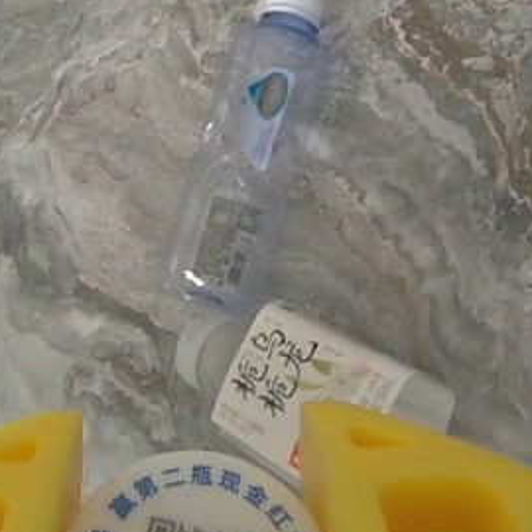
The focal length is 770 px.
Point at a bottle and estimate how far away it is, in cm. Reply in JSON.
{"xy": [223, 235], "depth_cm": 38.1}
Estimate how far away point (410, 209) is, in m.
0.371
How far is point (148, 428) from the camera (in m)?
0.433
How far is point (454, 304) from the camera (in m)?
0.340
